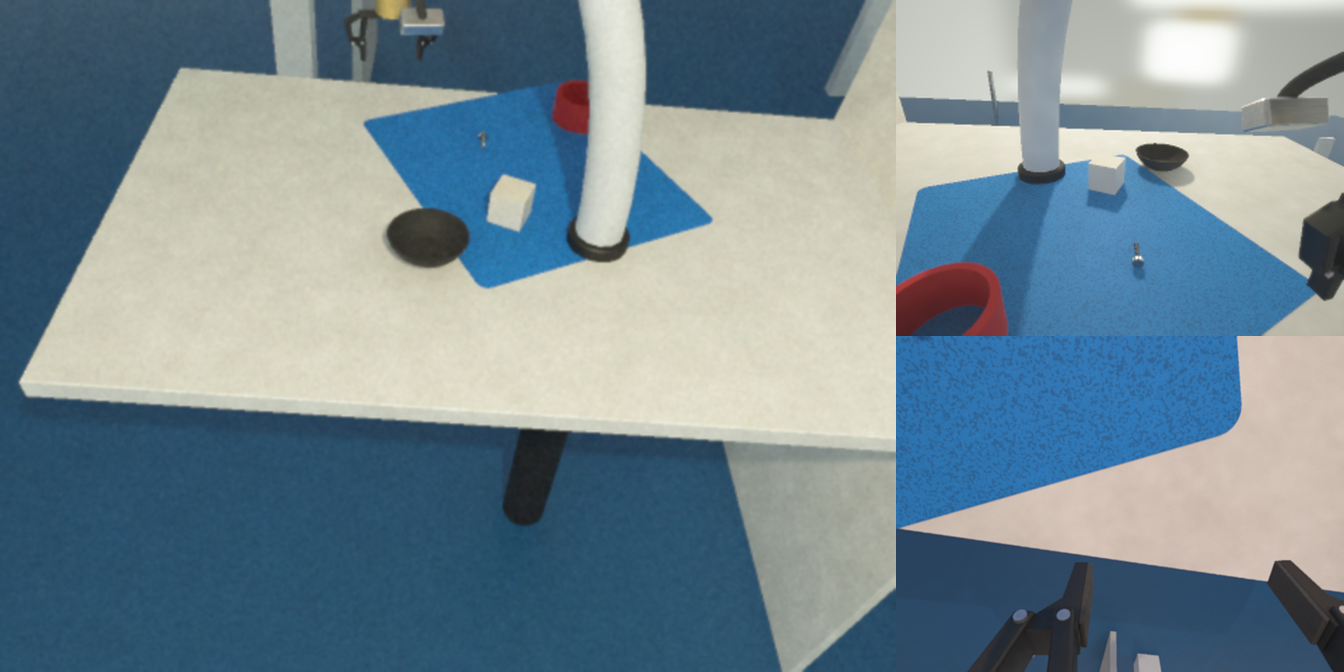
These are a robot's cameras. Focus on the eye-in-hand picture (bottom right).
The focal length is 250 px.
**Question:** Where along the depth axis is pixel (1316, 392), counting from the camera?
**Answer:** 16.5 cm

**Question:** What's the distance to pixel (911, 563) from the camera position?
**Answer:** 114.4 cm

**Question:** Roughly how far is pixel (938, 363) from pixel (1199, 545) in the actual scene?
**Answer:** 22.2 cm

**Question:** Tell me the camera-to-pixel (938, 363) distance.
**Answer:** 15.1 cm

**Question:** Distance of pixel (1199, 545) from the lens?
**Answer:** 21.6 cm

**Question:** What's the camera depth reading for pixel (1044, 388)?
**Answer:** 15.9 cm

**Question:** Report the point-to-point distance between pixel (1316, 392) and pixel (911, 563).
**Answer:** 149.4 cm

